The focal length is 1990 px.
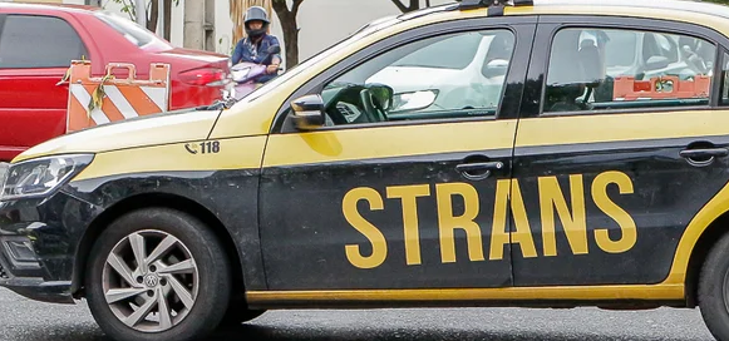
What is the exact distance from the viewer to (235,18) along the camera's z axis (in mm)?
37004

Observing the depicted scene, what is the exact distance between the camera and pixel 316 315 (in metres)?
10.3

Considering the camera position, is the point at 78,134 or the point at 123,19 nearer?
the point at 78,134

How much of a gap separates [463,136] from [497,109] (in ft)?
0.61

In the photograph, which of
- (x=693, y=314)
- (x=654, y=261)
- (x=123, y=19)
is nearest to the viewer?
(x=654, y=261)

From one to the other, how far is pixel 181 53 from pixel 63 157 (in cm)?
915

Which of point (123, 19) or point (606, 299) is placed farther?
point (123, 19)

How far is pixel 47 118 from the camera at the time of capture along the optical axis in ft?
57.0

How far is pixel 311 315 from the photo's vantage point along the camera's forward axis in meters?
10.3

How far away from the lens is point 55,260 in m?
8.88

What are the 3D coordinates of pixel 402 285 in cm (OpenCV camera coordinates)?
(16, 50, 860)

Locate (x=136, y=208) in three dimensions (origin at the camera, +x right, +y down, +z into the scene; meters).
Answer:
(-1.02, 0.17, 8.86)

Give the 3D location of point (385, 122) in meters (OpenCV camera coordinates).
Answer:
(0.09, -0.21, 8.66)

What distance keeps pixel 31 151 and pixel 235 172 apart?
1062 mm

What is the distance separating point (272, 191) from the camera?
8665mm

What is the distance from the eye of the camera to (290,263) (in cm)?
867

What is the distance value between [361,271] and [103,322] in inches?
47.4

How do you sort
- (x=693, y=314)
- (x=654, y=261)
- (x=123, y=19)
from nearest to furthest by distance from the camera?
(x=654, y=261), (x=693, y=314), (x=123, y=19)

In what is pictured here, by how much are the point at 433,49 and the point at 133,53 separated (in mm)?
9372

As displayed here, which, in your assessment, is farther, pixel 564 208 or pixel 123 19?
pixel 123 19

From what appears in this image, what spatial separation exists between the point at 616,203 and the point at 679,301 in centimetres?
52

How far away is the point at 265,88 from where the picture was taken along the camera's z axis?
8908 mm

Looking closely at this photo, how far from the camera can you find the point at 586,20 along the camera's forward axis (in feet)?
28.1
